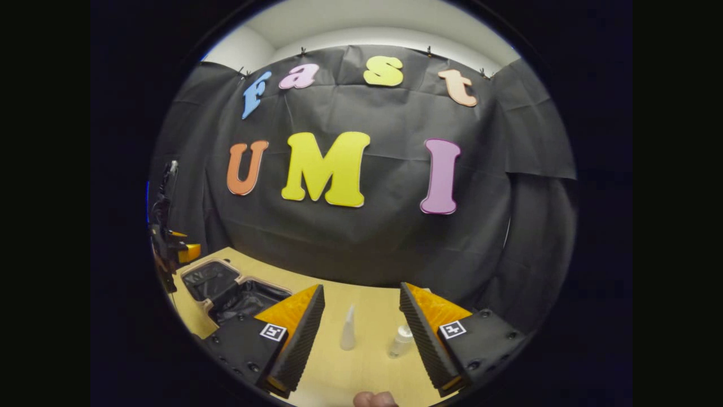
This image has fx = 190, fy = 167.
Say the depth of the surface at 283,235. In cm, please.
83.1 centimetres.
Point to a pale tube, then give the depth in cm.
348,329, 36.5 centimetres
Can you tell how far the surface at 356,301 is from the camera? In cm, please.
65.4 centimetres.
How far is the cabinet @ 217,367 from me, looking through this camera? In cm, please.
No cabinet in this image.
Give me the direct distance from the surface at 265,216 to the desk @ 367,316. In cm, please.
69.6 centimetres.
